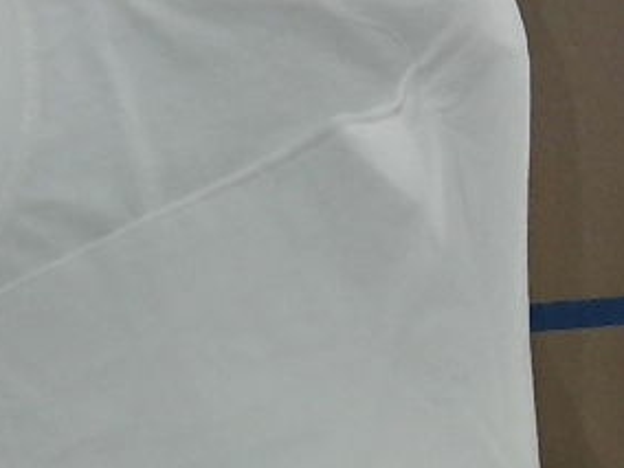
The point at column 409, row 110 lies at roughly 34.8 centimeters from the camera.
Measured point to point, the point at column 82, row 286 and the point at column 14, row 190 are 4.5 centimeters apart.
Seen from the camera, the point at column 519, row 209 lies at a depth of 34.1 centimeters.
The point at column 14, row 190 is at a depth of 39.3 centimeters.
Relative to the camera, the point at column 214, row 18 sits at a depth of 36.6 centimeters.
